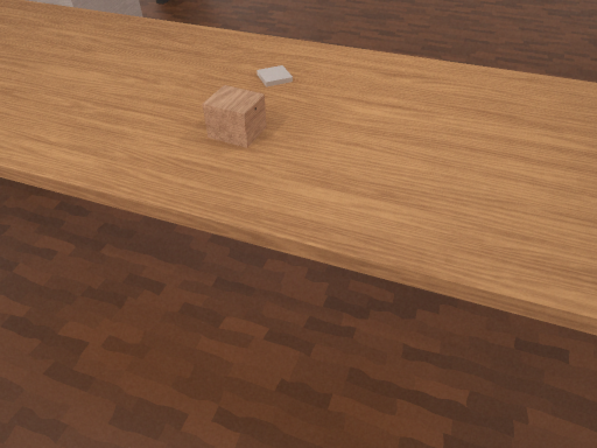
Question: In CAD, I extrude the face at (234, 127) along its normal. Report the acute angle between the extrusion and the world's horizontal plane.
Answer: About 0°

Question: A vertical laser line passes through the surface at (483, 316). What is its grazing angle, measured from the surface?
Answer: About 90°

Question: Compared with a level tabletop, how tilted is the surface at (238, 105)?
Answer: About 1°

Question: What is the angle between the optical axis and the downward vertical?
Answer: About 45°

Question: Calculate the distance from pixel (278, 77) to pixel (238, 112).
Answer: About 215 millimeters

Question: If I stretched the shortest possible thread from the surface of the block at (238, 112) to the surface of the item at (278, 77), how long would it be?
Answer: About 118 millimeters

